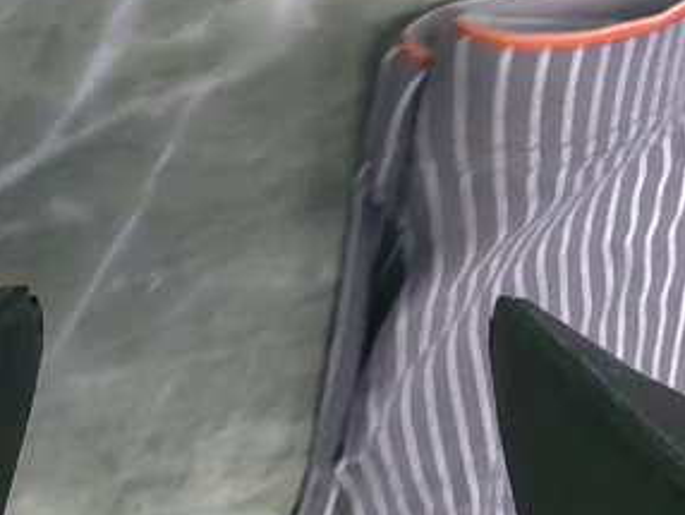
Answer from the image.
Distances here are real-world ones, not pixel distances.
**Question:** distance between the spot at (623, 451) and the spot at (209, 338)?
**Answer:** 11.9cm

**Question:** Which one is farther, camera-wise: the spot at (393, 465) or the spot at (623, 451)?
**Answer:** the spot at (393, 465)

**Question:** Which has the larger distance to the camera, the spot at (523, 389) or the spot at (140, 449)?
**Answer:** the spot at (140, 449)

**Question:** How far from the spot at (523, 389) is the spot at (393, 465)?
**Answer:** 11.3cm

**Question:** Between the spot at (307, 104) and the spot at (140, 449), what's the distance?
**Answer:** 8.3cm

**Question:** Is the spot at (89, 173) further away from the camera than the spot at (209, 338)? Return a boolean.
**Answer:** false

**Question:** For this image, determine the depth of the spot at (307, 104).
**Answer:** 18.2cm

